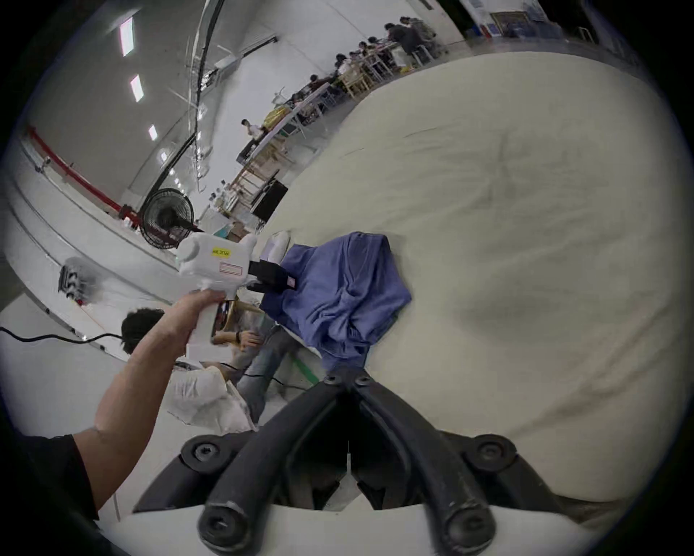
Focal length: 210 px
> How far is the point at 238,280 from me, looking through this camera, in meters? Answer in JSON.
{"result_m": 0.273}
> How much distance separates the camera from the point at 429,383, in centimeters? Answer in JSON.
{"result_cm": 19.9}
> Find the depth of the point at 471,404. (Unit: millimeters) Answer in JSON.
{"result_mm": 158}
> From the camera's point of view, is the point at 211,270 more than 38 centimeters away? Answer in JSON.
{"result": false}
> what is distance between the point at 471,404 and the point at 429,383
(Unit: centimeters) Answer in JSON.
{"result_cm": 5.5}
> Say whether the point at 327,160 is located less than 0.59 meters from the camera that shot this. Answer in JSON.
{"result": false}
